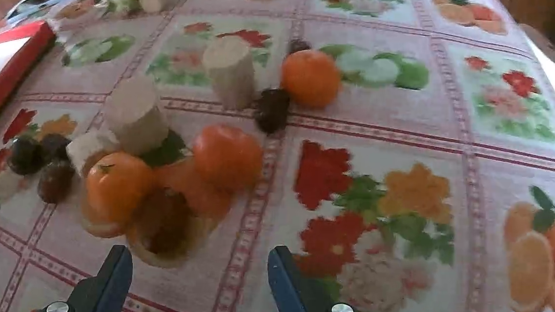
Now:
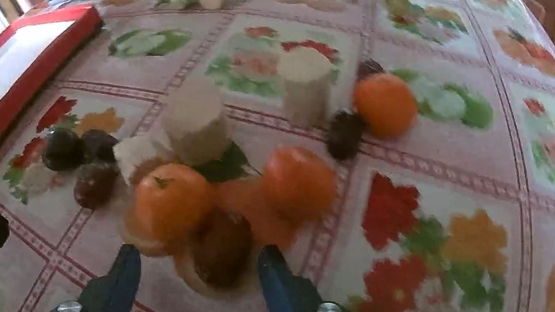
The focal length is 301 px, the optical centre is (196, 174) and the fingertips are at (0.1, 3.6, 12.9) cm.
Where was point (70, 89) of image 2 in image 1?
[29, 101]
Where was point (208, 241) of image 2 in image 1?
[150, 217]
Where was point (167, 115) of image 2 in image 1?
[109, 113]
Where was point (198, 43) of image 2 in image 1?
[141, 45]
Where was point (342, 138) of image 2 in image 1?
[269, 113]
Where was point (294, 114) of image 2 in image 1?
[223, 98]
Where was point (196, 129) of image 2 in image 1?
[133, 122]
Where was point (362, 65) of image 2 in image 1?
[291, 46]
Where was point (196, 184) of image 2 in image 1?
[136, 167]
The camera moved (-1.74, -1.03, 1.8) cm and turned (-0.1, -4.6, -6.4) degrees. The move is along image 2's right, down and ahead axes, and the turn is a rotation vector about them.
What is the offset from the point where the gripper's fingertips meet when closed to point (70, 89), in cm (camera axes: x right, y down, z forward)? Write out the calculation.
Same point in image 1: (29, 101)
Lens distortion: too large to triangulate
Estimated depth ≈ 23.9 cm
Right of the camera ≈ -11.0 cm
Down from the camera ≈ -7.4 cm
From the fingertips = (right, down, depth) − fingertips = (-11.0, -7.4, 23.9) − (0.1, 3.6, 12.9) = (-11.1, -11.0, 11.0) cm
Between the fingers? no
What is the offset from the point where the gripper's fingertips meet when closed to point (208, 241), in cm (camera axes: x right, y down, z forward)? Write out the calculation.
Same point in image 1: (150, 217)
Lens distortion: small
Without the rotation = (150, 217) rotated by (0.1, 4.6, 6.4) degrees = (170, 212)
Shift in x = 170 − 208 = -38 px
Pixels from centre = 170 − 196 = -26 px
Depth = (focal length × move right − pixels from centre × move ahead) / shift = (301 × (-1.74) − (-26) × 1.8) / (-38) = (-523.74 − (-46.8)) / (-38) = -476.94 / (-38) = 12.6 cm
Right of the camera = (x − centre x) × depth / focal length = (208 − 196) × 12.6 / 301 = 0.5 cm
Down from the camera = (y − centre y) × depth / focal length = (241 − 174) × 12.6 / 301 = 2.8 cm
From the fingertips = (right, down, depth) − fingertips = (0.5, 2.8, 12.6) − (0.1, 3.6, 12.9) = (0.4, -0.8, -0.3) cm
Between the fingers? yes
